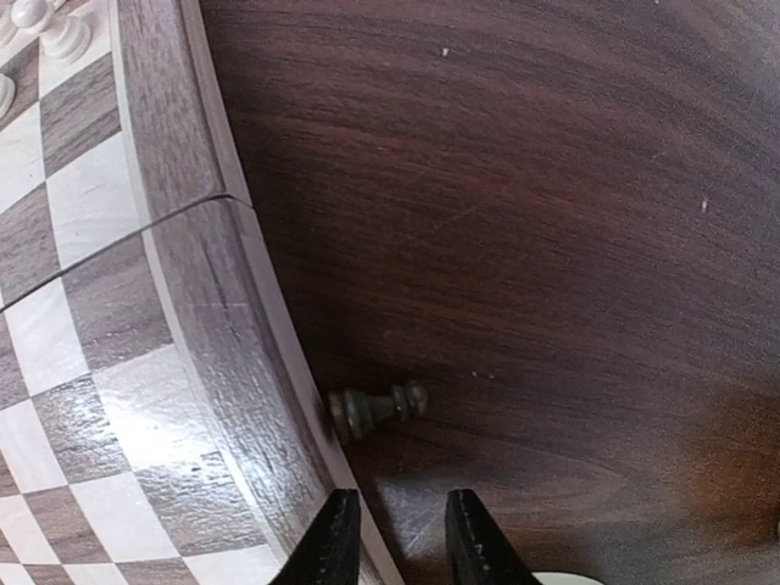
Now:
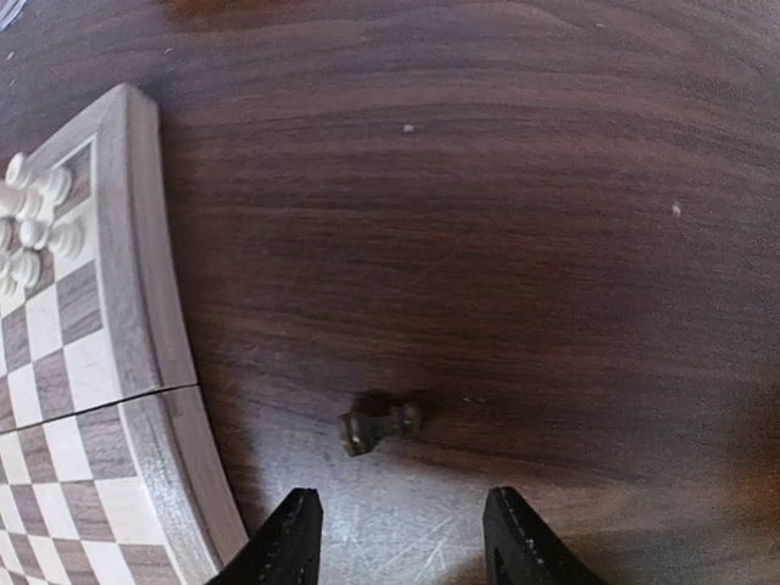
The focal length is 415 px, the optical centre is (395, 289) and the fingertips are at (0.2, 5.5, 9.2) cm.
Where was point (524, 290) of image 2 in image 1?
[551, 259]
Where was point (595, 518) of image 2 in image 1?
[584, 508]
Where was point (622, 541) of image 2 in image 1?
[603, 532]
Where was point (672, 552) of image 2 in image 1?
[644, 545]
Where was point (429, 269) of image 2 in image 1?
[451, 218]
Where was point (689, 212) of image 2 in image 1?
[715, 211]
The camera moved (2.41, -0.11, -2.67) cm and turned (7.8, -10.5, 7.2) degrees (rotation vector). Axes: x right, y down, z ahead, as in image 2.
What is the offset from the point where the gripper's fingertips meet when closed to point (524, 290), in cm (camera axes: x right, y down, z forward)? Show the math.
In image 1: (551, 259)
Lens distortion: small
With the camera's turn undone = (551, 259) rotated by (-7.8, 10.5, -7.2) degrees = (642, 289)
Parallax in x = 642 - 524 = 118 px
Pixels from centre = 642 - 395 = 247 px
Depth = (focal length * move right - pixels from centre * move ahead) / parallax = (415 * 2.41 - 247 * (-2.67)) / 118 = (1000.15 - (-659.49)) / 118 = 1659.64 / 118 = 14.1 cm
Right of the camera = (x - centre x) * depth / focal length = (524 - 395) * 14.1 / 415 = 4.4 cm
Down from the camera = (y - centre y) * depth / focal length = (290 - 289) * 14.1 / 415 = 0.0 cm
From the fingertips = (right, down, depth) - fingertips = (4.4, 0.0, 14.1) - (0.2, 5.5, 9.2) = (4.2, -5.5, 4.9) cm
Would closing now pinch that exact spot? no
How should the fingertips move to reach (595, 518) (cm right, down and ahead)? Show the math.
In image 1: (584, 508)
Lens distortion: large, but it mostly cancels out here
With the camera's turn undone = (584, 508) rotated by (-7.8, 10.5, -7.2) degrees = (746, 583)
Parallax in x = 746 - 595 = 151 px
Pixels from centre = 746 - 395 = 351 px
Depth = (focal length * move right - pixels from centre * move ahead) / parallax = (415 * 2.41 - 351 * (-2.67)) / 151 = (1000.15 - (-937.17)) / 151 = 1937.32 / 151 = 12.8 cm
Right of the camera ~ 7.6 cm
Down from the camera ~ 8.7 cm
From the fingertips = (right, down, depth) - fingertips = (7.6, 8.7, 12.8) - (0.2, 5.5, 9.2) = (7.4, 3.2, 3.6) cm
Would closing now pinch that exact spot? no
